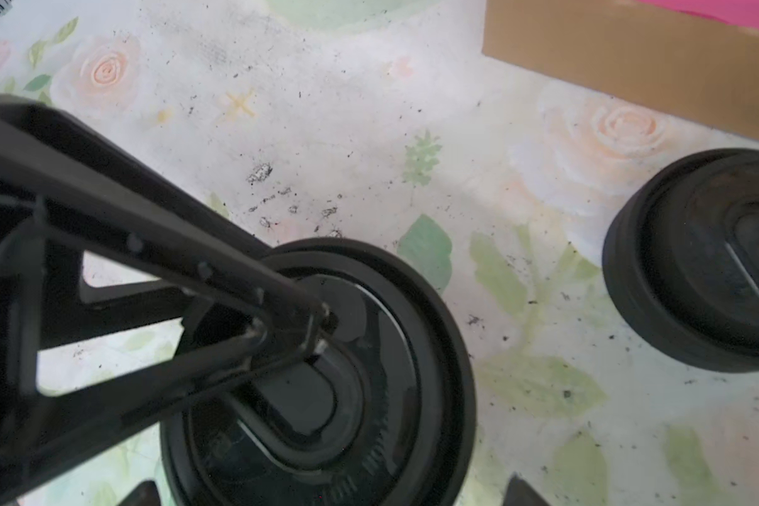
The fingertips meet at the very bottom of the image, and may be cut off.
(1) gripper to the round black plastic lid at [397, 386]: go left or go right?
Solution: Right.
